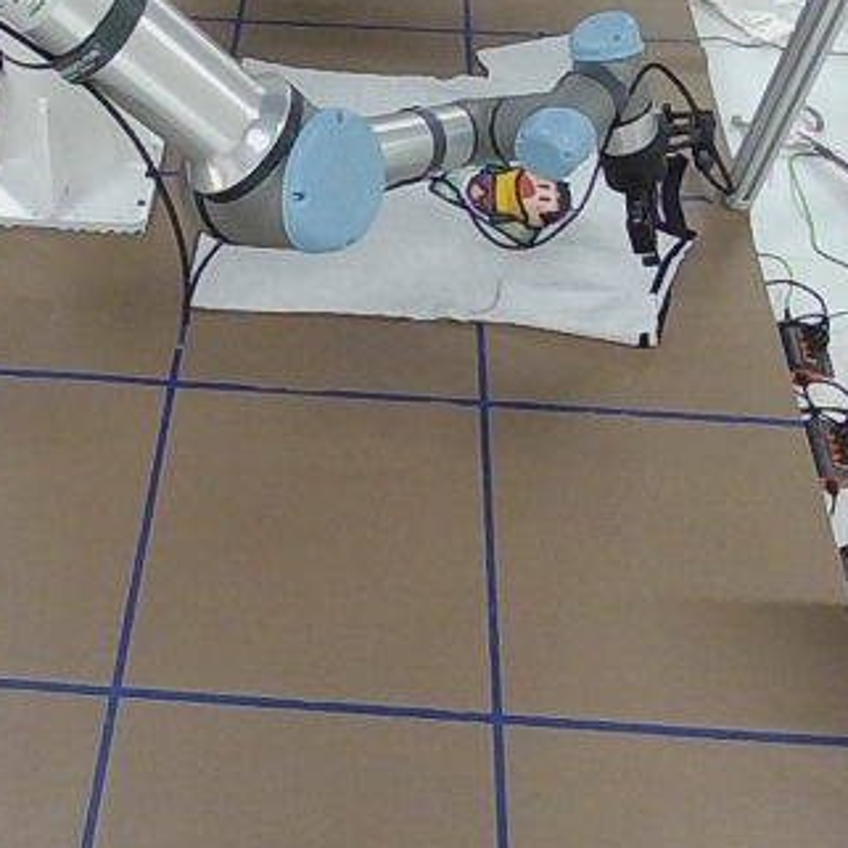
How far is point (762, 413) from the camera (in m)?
1.227
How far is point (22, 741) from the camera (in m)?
0.995
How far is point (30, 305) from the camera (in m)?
1.338
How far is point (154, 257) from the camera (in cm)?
138.5
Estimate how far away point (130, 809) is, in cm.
95.6
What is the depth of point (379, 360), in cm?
128.1
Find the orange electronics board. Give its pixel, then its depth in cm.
(809, 352), 138.0 cm
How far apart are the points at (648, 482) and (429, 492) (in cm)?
26.7
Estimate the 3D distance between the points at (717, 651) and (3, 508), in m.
0.818
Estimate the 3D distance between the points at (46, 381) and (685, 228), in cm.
92.6
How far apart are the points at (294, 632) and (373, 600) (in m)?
0.095
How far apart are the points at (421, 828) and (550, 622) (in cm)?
26.5
